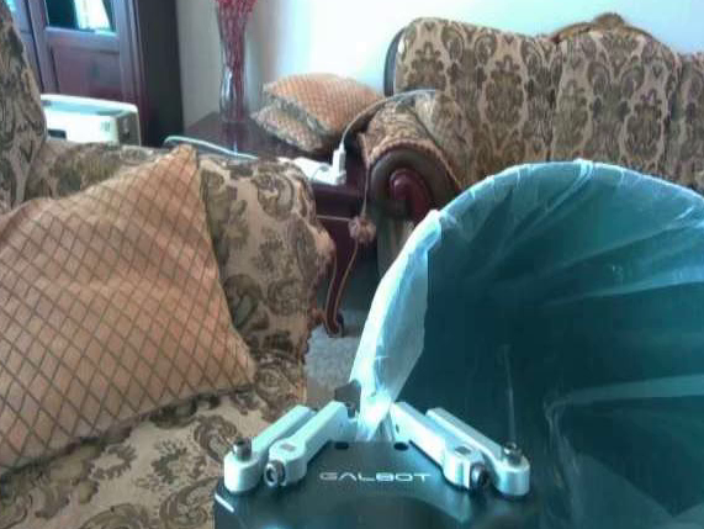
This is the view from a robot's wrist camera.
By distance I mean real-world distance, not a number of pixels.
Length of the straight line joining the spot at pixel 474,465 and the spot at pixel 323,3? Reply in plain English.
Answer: In the real scene, the spot at pixel 474,465 and the spot at pixel 323,3 are separated by 208.4 cm, point to point.
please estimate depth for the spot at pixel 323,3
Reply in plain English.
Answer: The spot at pixel 323,3 has a depth from the camera of 193.5 cm.
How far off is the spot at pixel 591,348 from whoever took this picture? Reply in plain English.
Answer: The estimated depth of the spot at pixel 591,348 from the camera is 24.7 cm.
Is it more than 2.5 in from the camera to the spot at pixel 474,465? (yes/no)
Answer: Yes.
